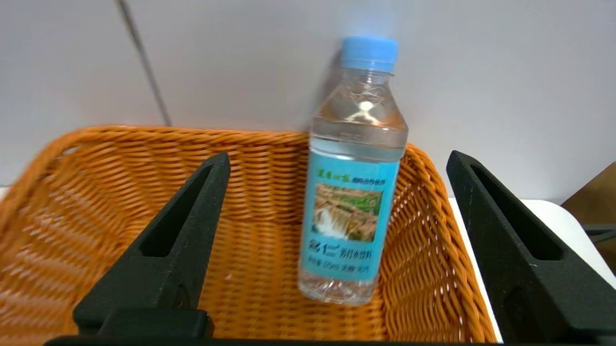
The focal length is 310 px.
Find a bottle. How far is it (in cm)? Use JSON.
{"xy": [358, 130], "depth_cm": 18.0}
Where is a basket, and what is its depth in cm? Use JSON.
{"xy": [97, 184], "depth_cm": 25.1}
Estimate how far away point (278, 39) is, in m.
0.196
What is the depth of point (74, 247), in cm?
22.9
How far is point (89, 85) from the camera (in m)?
0.220
